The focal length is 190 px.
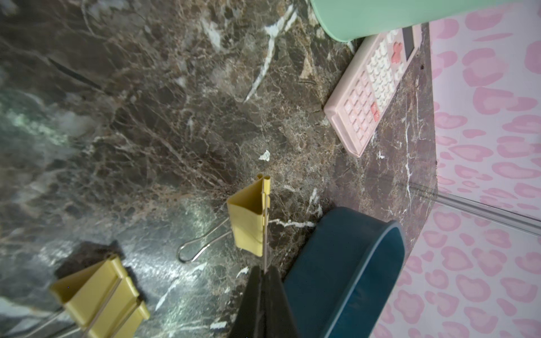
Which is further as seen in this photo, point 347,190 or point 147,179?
point 347,190

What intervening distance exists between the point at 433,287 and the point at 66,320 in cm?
90.3

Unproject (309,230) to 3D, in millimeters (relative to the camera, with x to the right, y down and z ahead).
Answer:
(53, 68, 221)

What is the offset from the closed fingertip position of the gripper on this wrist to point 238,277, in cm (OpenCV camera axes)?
(-2.3, 4.2, 7.6)

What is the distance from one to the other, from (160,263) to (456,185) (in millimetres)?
838

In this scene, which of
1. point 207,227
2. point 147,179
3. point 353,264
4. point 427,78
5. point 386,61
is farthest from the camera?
point 427,78

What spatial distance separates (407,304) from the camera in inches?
25.52

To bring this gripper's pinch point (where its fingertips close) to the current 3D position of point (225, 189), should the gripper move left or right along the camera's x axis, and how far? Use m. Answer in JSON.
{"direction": "left", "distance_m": 0.028}

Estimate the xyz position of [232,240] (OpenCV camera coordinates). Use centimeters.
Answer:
(-2.6, 5.5, 15.5)

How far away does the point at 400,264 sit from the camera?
26.0 cm

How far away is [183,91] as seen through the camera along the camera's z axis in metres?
0.106

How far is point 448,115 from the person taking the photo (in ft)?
1.360

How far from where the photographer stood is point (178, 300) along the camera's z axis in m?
0.140

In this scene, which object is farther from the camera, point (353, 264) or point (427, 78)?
point (427, 78)

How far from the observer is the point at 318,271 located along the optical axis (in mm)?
186

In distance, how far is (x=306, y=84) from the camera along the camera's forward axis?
159 mm

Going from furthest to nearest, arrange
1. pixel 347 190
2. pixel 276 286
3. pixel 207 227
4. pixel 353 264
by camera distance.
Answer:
pixel 347 190, pixel 353 264, pixel 207 227, pixel 276 286

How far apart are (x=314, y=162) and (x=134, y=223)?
0.156 metres

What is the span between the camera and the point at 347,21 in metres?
0.141

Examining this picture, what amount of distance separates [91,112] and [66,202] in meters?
0.042

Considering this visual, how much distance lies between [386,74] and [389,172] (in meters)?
0.178

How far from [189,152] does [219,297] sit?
12.3 cm

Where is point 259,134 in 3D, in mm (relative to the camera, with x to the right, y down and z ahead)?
(-4, -24, 144)

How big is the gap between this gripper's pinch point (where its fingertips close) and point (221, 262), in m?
0.072

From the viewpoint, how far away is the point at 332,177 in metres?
0.221

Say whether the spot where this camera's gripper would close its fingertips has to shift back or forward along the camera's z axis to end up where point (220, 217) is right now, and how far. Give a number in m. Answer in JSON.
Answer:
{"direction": "forward", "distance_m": 0.047}

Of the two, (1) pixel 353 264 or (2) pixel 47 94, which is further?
(1) pixel 353 264
